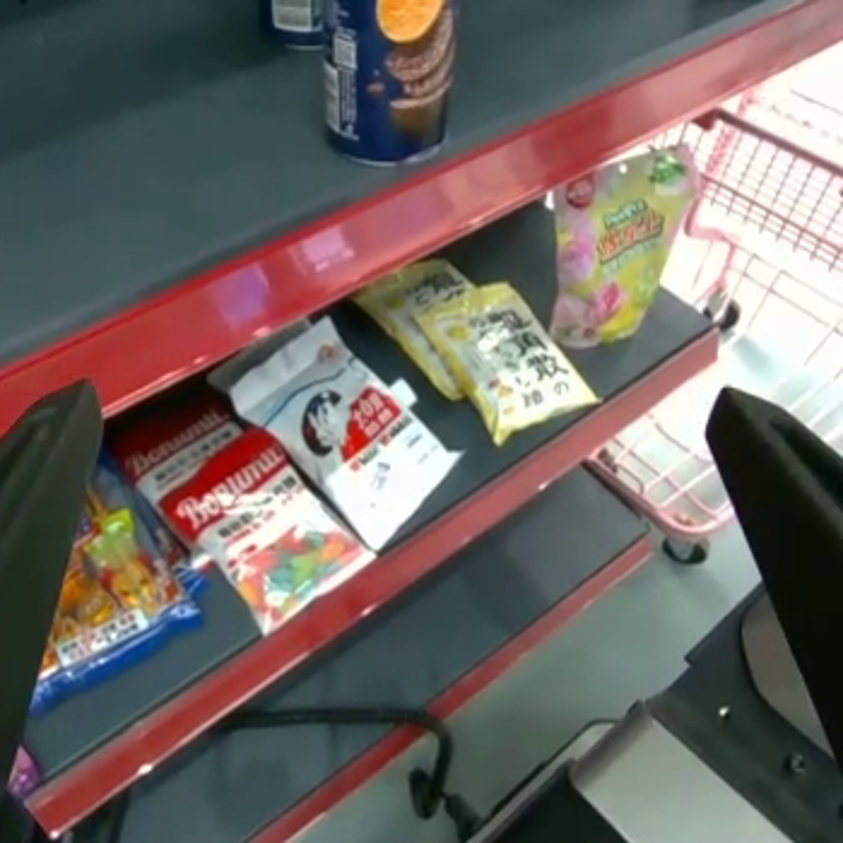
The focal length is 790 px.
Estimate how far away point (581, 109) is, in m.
0.447
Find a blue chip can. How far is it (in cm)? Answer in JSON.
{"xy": [391, 37], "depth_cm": 36.3}
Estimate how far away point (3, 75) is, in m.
0.474
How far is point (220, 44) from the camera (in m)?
0.493
